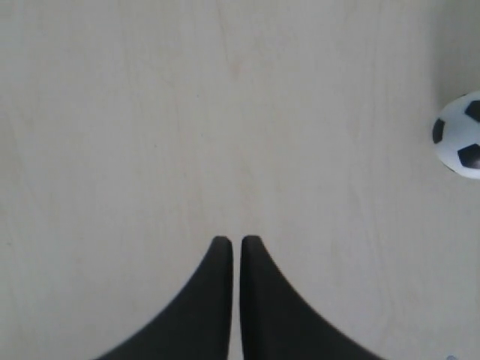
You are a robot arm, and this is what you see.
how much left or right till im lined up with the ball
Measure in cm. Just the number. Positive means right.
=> 8.7
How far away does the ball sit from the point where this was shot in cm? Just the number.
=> 14.5
